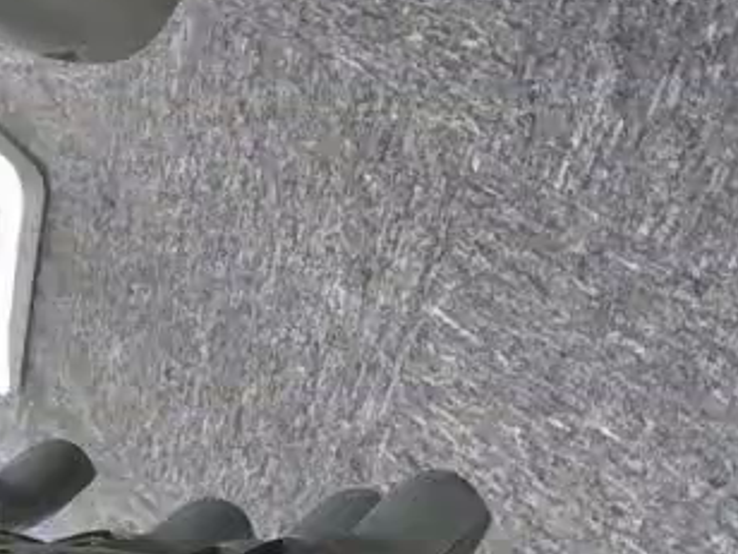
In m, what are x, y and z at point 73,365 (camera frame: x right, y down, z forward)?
(-0.347, 0.104, 1.174)

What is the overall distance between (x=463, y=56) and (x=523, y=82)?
0.048 m

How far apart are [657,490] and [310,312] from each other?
1.026ft

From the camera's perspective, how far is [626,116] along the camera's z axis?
2.109 ft

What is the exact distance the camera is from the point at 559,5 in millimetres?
657

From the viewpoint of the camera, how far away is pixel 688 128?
620 mm

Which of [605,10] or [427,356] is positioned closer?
[605,10]

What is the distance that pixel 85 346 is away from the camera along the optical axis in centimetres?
114.1

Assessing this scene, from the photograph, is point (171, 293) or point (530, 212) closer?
point (530, 212)

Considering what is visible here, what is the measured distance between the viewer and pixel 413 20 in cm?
73.3

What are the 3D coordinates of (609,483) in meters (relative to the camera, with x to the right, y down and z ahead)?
(0.153, 0.135, 0.707)

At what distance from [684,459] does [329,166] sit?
33.3 centimetres

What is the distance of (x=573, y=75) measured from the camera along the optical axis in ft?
2.169

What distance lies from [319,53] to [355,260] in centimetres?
16.0

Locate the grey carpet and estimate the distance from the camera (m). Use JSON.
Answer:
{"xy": [727, 212], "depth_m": 0.615}

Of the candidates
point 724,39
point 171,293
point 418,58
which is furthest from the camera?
point 171,293

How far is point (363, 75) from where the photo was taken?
0.775 metres

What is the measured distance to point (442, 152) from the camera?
741 mm
